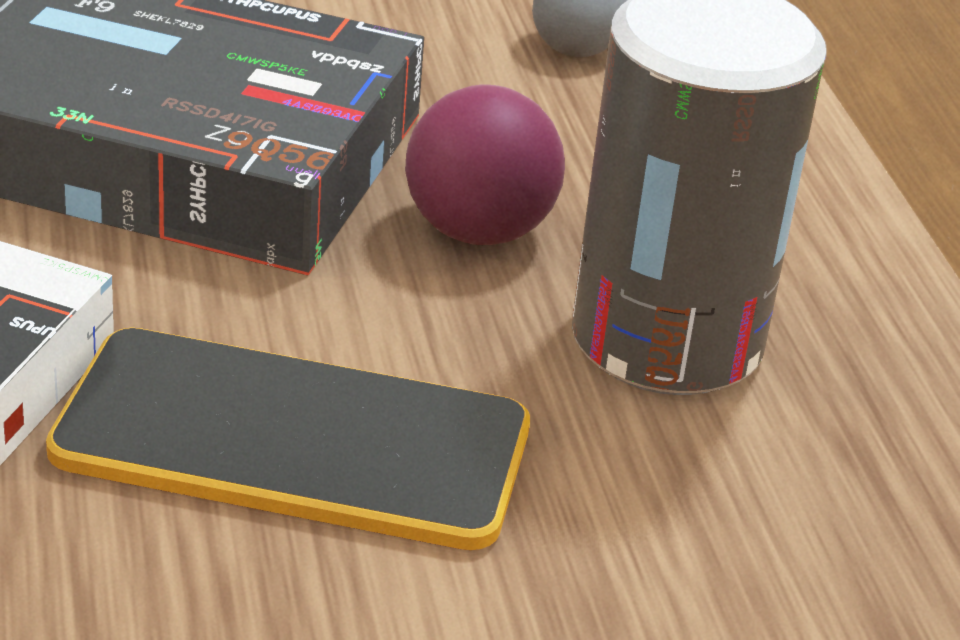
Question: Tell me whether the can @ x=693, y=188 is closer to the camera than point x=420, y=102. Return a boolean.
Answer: true

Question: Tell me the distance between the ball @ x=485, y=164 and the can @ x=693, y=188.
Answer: around 99mm

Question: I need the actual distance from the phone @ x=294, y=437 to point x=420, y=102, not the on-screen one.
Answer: around 225mm

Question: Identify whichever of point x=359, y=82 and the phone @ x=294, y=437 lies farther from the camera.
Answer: point x=359, y=82

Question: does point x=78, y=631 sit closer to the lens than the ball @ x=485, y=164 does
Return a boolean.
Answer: true

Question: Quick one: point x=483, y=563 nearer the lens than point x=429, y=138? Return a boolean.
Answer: true

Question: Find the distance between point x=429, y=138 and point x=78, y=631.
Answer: around 224mm

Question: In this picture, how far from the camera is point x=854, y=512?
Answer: around 627mm

